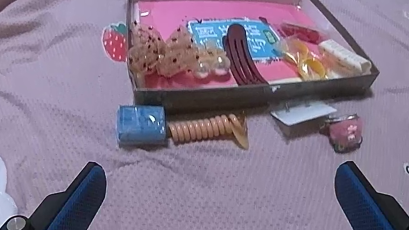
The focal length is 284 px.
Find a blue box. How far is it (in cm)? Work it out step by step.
Position in the image: (140, 126)
Endpoints: (116, 126), (167, 126)
Apparent size = 167 − 116 = 51 px
Physical size ≈ 4.4 cm
Distance = focal length × physical size / apparent size = 284 × 4.4 / 51 = 24.5 cm
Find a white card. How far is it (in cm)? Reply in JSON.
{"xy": [304, 112], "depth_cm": 29.3}
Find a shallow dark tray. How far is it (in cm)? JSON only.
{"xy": [256, 97], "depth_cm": 28.7}
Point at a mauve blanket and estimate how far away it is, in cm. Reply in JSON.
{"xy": [172, 209], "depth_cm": 21.3}
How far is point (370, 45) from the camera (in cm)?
43.7
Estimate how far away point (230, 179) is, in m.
0.241
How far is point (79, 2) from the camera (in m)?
0.361
